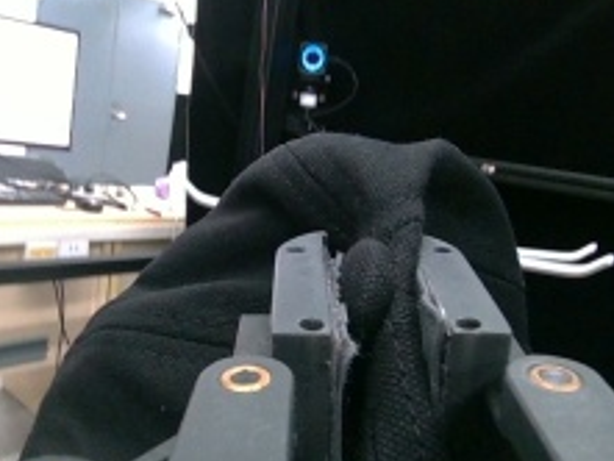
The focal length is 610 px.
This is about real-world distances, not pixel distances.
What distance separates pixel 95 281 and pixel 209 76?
0.64m

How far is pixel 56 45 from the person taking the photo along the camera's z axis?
5.937ft

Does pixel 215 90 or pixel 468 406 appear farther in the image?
pixel 215 90

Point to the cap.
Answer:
(365, 237)

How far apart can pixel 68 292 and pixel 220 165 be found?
0.53 meters

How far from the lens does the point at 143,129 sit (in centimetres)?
506.6

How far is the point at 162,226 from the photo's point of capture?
175.0 centimetres

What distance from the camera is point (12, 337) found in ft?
5.01

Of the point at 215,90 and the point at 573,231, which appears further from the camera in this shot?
the point at 215,90

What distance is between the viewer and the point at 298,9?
5.152 ft

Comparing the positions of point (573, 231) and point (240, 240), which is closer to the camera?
point (240, 240)

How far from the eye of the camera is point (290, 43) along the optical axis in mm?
1560

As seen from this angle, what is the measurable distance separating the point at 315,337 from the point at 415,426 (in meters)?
0.02

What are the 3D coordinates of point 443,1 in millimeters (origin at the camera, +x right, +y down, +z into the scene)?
(301, -508, 1355)

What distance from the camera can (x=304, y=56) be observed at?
1.58m

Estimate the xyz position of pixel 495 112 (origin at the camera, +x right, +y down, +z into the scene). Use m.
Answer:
(0.401, -0.250, 1.294)

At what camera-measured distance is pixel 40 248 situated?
1.46 metres

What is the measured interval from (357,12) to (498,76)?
1.338ft
